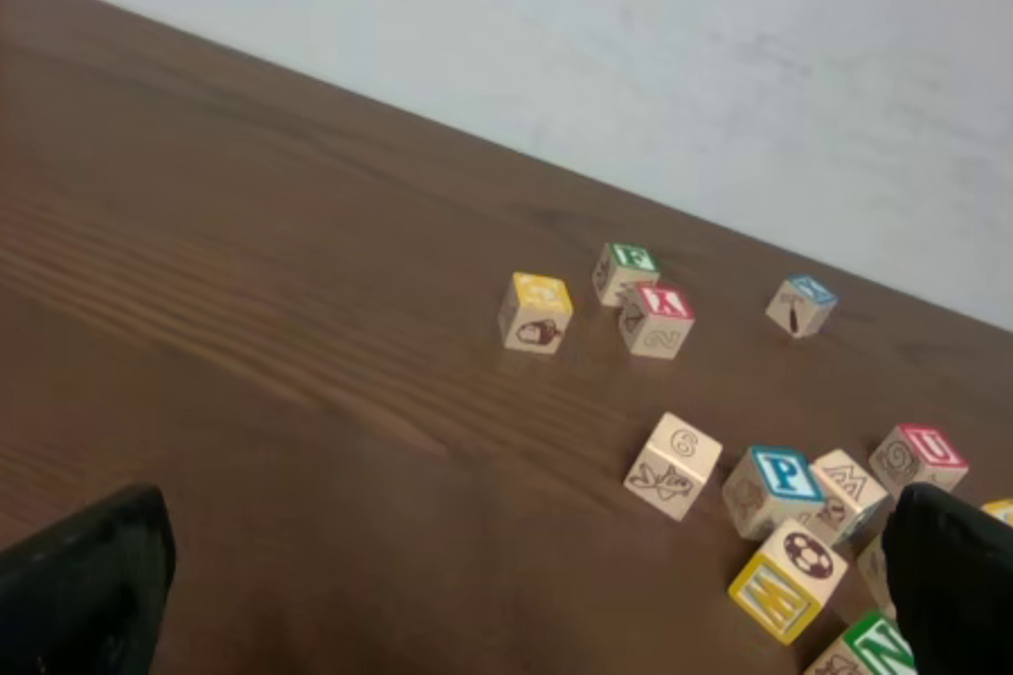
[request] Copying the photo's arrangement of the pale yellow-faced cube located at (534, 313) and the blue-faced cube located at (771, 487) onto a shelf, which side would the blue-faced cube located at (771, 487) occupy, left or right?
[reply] Right
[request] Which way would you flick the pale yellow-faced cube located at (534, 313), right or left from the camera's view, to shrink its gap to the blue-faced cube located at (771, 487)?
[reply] Right
